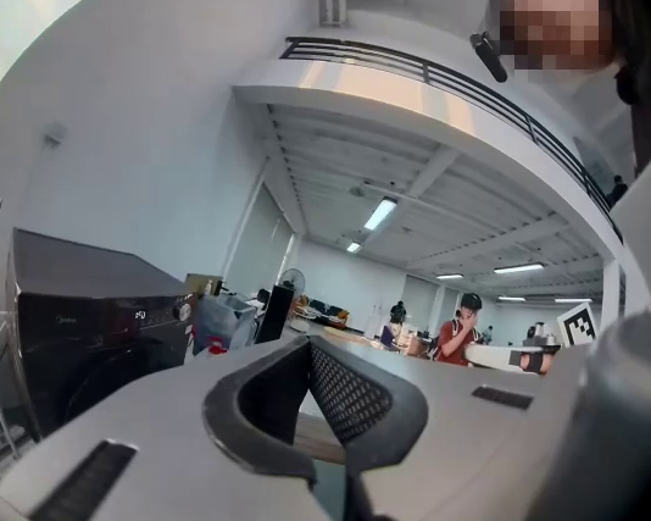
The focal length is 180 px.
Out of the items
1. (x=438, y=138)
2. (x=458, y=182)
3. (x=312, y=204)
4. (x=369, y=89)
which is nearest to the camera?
(x=369, y=89)

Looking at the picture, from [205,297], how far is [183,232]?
2.370 feet

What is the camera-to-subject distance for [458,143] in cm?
117.5

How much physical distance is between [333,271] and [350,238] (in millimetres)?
1323

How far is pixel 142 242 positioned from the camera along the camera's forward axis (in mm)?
873

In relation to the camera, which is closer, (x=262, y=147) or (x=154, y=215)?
(x=154, y=215)

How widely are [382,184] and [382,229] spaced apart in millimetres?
1752

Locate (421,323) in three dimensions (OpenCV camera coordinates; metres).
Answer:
(3.456, 2.299, 6.201)

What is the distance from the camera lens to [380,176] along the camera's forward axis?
7.780ft

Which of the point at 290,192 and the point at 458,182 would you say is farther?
the point at 290,192

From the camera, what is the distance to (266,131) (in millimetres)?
1776

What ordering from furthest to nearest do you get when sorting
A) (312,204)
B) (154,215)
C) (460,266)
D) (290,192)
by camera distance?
(460,266), (312,204), (290,192), (154,215)

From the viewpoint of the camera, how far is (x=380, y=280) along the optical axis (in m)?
6.243

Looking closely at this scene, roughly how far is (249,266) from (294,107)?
272.4 cm

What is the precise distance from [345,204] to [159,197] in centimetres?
315.8

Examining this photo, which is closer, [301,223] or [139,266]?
[139,266]

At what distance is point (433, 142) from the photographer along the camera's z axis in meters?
1.520

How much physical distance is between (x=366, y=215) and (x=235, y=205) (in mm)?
2655

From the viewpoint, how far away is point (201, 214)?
139.8 centimetres

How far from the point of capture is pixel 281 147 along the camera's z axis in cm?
226.9

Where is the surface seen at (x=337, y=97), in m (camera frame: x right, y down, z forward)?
(0.120, -1.236, 1.096)

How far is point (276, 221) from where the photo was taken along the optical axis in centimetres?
401.5

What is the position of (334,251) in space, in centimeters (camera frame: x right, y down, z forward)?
(31.6, -28.8, 627.6)
